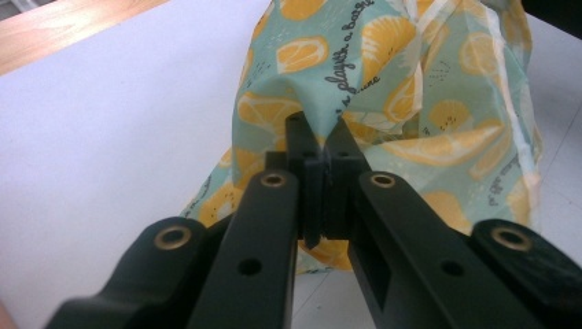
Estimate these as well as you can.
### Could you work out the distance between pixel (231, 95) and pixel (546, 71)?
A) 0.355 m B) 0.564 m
A

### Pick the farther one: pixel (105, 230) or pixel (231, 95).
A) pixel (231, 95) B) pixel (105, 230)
A

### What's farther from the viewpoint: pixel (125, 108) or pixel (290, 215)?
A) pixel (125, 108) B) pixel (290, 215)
A

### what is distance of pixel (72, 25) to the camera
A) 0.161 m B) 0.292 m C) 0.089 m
B

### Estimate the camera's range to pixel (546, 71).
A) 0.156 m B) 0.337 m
B

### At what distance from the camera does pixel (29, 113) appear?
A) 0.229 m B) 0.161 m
A

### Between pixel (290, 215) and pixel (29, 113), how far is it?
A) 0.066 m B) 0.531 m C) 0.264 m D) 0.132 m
C

